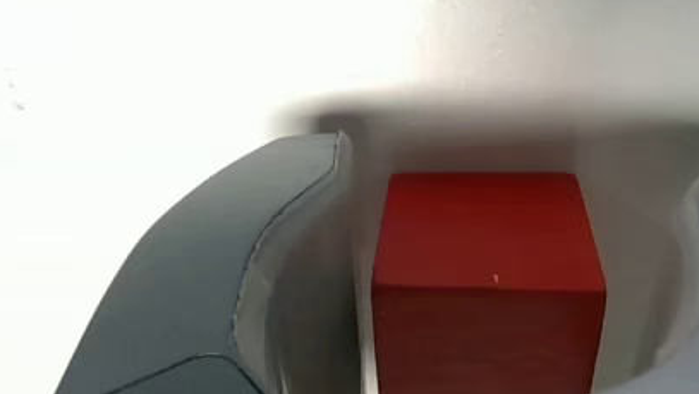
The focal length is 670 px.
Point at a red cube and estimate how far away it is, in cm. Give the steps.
Location: (490, 288)
Endpoints: (371, 290), (605, 290)
Apparent span = 605 - 371 = 234 px
Physical span ≈ 3.9 cm
Distance from the camera = focal length × physical span / apparent span = 670 × 3.9 / 234 = 11.2 cm
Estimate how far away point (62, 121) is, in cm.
15.7
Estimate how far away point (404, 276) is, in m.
0.119
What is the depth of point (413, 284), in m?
0.117
